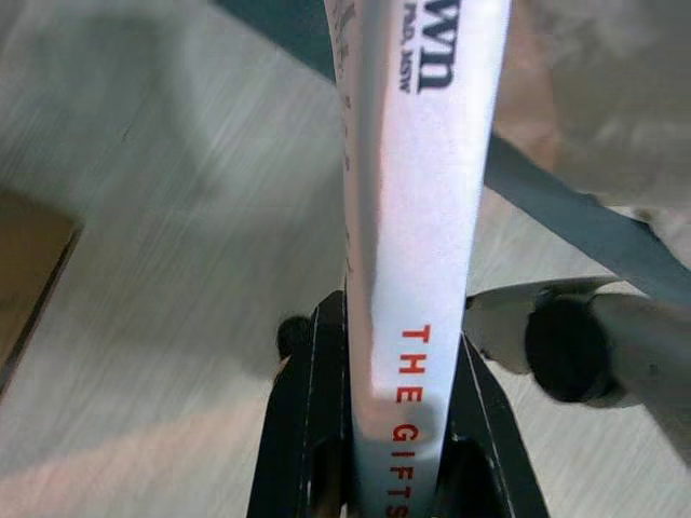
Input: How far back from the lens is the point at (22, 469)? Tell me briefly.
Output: Close to 600 mm.
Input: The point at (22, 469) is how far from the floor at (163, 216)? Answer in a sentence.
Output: The distance is about 397 mm.
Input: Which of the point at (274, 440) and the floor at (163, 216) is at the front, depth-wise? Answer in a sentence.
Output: The point at (274, 440) is the nearer one.
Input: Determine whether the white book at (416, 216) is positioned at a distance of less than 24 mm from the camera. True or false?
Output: false
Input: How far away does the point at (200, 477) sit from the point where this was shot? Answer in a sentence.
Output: That's 640 mm.
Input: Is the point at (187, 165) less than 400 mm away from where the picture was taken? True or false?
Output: false
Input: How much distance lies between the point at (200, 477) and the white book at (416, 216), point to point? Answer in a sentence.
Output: I get 709 mm.
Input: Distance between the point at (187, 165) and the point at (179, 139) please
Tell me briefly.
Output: Roughly 39 mm.
